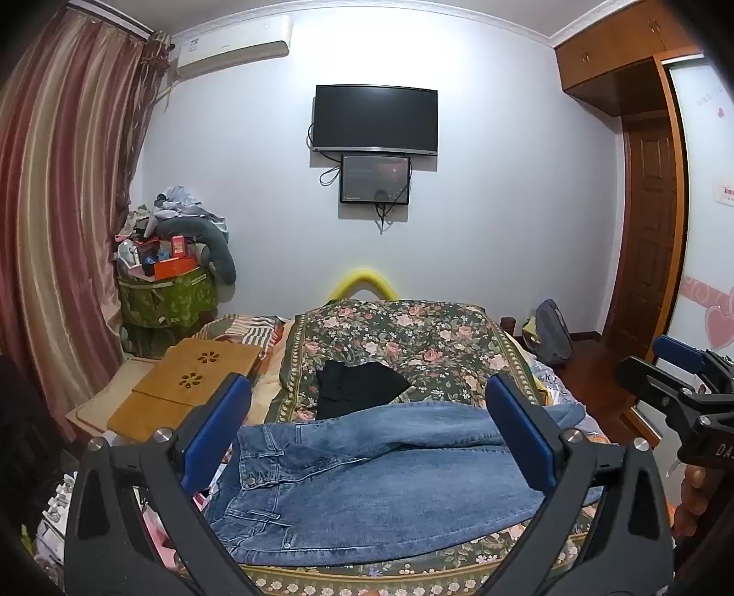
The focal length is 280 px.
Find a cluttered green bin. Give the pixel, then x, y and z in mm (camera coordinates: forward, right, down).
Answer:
[165,298], at (1281, -1129, 17)

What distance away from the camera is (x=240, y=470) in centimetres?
38.6

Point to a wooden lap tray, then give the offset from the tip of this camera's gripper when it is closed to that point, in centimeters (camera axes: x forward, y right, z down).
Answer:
(193, 385), offset (53.1, -49.7, 22.2)

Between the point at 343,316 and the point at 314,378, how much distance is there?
0.967ft

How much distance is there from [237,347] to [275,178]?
1118 millimetres

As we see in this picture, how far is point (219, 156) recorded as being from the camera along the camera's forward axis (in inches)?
58.36

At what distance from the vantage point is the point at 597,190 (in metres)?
1.574

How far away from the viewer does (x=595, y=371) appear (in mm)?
1492

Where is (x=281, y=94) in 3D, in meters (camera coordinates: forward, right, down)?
(1.381, -0.546, -1.266)

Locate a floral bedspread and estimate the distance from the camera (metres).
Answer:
(413, 339), 0.929 metres

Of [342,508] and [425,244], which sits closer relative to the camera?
[342,508]

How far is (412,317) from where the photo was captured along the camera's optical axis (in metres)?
1.015

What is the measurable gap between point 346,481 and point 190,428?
354 mm

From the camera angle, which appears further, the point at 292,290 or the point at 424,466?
the point at 292,290

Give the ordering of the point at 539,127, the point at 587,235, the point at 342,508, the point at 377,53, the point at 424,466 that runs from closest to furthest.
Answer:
1. the point at 342,508
2. the point at 424,466
3. the point at 377,53
4. the point at 539,127
5. the point at 587,235

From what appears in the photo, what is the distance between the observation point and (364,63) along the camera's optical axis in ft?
4.361

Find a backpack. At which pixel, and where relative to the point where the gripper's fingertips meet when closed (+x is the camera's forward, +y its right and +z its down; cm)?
[551, 330], offset (152.9, 127.4, 21.0)

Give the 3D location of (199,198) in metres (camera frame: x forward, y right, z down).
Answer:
(1.556, -1.125, -0.648)

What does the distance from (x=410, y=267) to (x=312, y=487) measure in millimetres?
1517

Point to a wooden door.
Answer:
(652, 229)

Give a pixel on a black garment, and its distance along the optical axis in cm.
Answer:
(358, 385), 71.9 cm

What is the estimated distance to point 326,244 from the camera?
1.693m

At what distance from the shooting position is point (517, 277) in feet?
5.839
